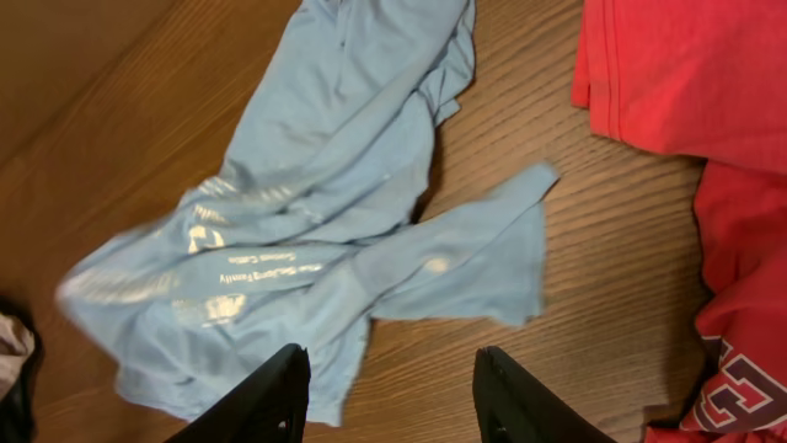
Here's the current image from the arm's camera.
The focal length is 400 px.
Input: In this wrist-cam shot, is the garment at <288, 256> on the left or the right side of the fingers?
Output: left
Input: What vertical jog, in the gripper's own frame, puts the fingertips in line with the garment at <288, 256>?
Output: 11.2 centimetres down.
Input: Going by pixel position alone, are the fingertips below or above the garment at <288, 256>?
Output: Below.
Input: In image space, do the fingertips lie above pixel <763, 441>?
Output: Yes.
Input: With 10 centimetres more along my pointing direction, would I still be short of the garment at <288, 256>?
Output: Yes.
